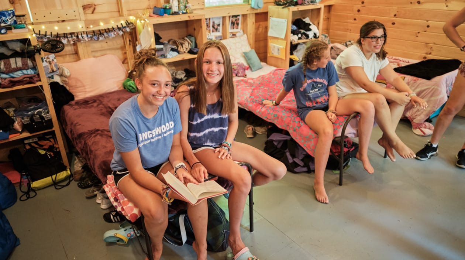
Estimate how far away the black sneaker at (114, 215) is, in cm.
218.0
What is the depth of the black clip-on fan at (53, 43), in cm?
258.6
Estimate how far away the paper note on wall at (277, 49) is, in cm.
416.0
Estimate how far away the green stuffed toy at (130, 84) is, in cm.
320.7
